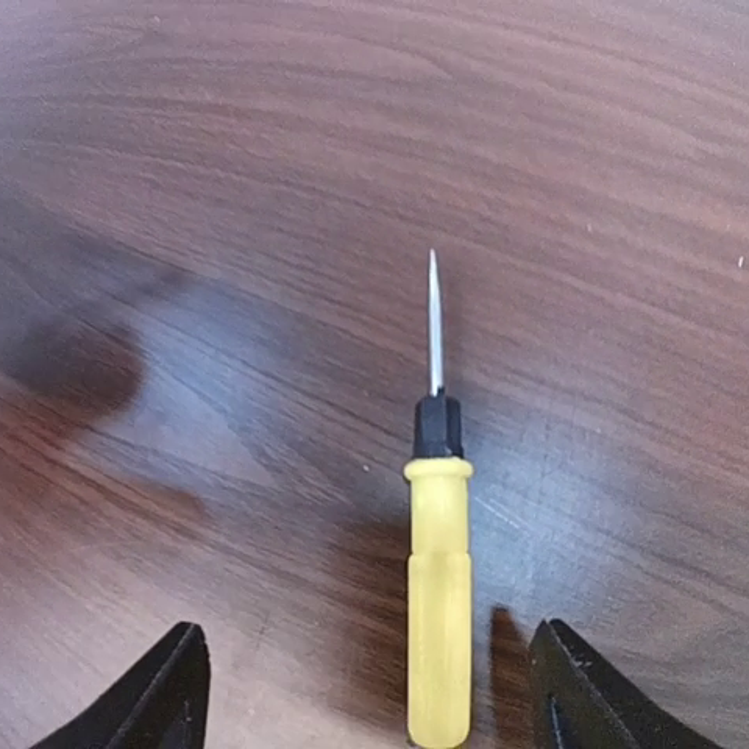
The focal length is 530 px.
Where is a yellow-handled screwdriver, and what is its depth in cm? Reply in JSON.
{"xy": [439, 624], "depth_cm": 12.5}
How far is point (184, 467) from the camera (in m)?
0.169
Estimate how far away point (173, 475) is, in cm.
16.9
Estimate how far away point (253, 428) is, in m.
0.170
